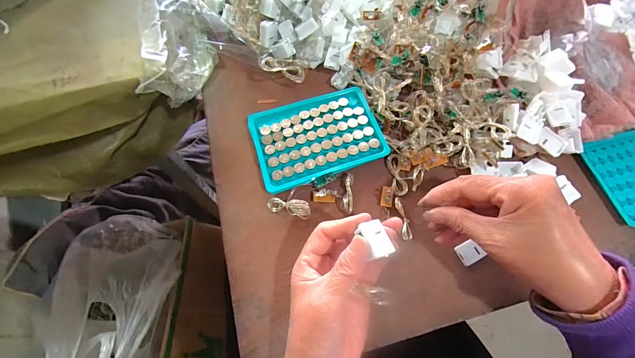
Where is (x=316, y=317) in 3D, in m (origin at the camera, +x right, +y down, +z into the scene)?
(-0.001, 0.095, 0.206)

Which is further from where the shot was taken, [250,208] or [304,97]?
[304,97]

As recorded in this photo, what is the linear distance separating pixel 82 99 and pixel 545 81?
48.5cm

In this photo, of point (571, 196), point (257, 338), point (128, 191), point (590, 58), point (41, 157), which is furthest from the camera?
point (128, 191)

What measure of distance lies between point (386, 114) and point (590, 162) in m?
0.221

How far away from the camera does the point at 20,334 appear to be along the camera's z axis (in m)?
0.563

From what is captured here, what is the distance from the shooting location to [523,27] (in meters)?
0.326

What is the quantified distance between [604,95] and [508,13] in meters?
0.141

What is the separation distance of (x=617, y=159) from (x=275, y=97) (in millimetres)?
383

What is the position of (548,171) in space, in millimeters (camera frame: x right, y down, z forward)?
(233, -7, 303)

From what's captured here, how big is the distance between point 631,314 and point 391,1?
361mm

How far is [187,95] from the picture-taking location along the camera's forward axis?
0.368 meters

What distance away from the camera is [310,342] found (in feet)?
0.681

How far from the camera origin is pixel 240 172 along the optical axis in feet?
1.078

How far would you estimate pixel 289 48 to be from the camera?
358 millimetres

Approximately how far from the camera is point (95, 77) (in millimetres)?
336

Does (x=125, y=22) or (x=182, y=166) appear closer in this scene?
(x=125, y=22)

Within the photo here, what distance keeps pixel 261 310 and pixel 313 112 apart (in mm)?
207

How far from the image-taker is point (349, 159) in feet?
1.024

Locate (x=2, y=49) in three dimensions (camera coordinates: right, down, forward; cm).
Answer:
(-37.7, -15.4, 36.4)

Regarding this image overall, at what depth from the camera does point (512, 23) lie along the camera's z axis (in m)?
0.313

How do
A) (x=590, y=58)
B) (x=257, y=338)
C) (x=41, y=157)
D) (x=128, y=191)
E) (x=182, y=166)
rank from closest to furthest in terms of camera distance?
1. (x=257, y=338)
2. (x=590, y=58)
3. (x=41, y=157)
4. (x=182, y=166)
5. (x=128, y=191)

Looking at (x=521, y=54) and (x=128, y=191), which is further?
(x=128, y=191)
